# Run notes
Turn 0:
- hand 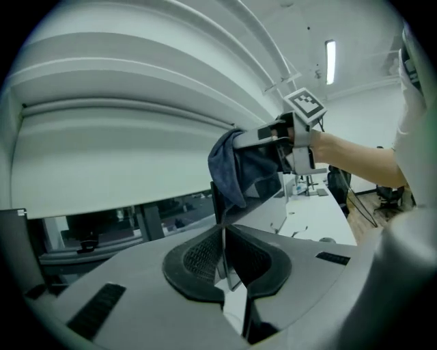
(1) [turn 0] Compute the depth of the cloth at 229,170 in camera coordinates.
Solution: 18.5 centimetres
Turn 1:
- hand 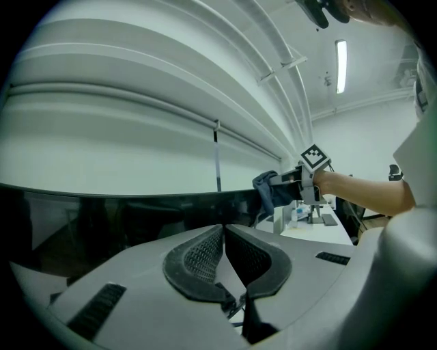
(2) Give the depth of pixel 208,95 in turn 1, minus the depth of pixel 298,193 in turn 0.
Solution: -83.1 centimetres
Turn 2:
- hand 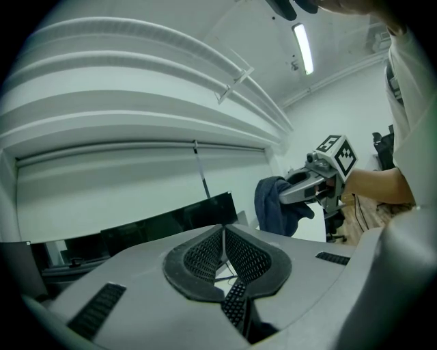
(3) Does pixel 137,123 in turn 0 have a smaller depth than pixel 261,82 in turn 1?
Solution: yep
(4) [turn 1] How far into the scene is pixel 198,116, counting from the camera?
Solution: 69.0 centimetres
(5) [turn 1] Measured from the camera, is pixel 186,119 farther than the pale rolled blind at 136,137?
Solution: yep
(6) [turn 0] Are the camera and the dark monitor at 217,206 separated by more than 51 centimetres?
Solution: nope
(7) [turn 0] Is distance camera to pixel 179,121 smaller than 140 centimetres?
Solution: yep
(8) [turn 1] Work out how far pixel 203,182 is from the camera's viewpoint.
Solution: 66.8 centimetres
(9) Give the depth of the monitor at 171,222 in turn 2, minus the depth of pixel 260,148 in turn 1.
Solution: -97.9 centimetres
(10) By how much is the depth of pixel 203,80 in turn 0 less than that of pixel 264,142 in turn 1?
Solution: 66.1 centimetres
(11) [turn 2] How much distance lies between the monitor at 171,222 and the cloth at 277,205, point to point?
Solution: 37.6 centimetres
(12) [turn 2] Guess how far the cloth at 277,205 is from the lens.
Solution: 18.8 centimetres
